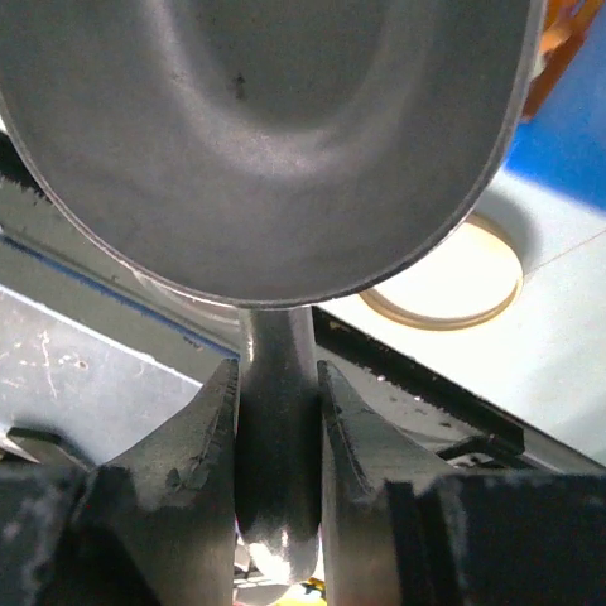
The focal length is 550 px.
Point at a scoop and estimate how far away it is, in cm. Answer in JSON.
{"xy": [246, 139], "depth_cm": 11.3}
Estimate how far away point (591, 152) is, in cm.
11.8
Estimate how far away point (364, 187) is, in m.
0.10
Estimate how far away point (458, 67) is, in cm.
8.1
